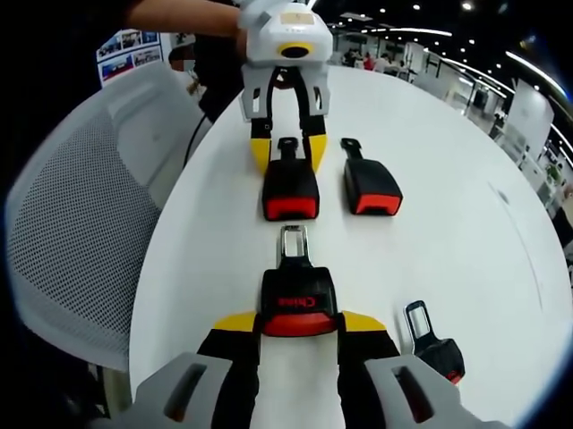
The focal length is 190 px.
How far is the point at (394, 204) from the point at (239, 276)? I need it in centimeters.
About 15.9 centimetres.
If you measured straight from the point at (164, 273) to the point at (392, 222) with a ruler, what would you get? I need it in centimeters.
~23.6 centimetres
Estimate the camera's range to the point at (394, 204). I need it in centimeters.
Its depth is about 16.8 centimetres.
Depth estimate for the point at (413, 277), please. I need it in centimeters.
14.4 centimetres from the camera.
